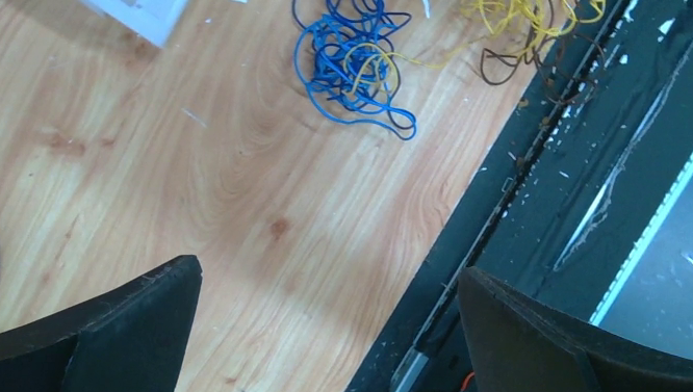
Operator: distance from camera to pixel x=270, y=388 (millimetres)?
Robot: 359 mm
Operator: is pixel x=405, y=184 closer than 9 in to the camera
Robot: no
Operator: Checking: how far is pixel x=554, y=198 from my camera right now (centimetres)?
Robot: 38.0 cm
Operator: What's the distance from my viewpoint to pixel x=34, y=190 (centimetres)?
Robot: 32.1 cm
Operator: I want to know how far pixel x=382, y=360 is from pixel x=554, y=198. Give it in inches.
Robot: 7.8 in
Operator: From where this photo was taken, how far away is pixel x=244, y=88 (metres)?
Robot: 0.338 m
